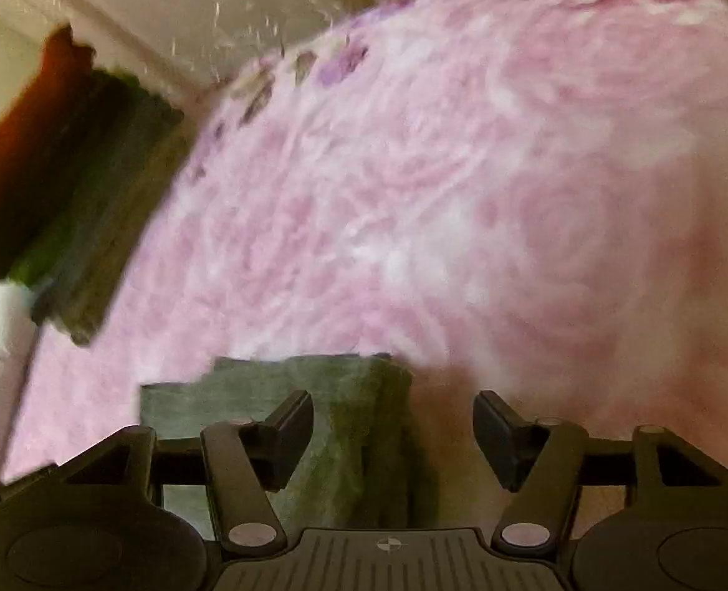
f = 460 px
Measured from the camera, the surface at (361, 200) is 27.5 cm away.
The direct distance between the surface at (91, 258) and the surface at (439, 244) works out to 43.9 cm.
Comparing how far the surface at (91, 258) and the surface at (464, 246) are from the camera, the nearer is the surface at (464, 246).
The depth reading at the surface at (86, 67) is 40.0 cm.
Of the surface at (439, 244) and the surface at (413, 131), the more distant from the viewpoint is the surface at (413, 131).
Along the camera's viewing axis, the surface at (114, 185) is 47.2 cm out.
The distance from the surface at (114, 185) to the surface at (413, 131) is 37.7 cm.
